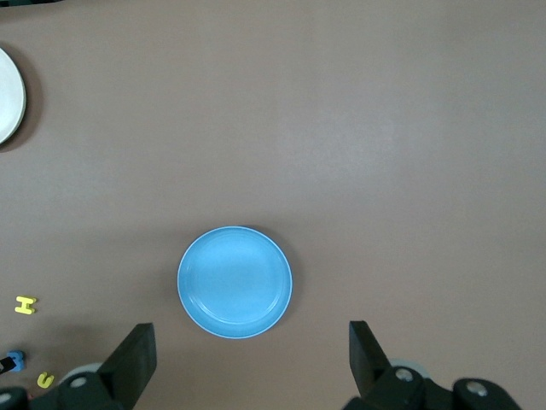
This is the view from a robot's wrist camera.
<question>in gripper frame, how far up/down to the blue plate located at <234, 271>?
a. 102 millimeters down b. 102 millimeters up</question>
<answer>a</answer>
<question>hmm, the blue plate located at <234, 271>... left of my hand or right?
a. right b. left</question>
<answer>b</answer>
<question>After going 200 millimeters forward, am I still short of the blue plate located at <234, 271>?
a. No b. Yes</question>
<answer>b</answer>
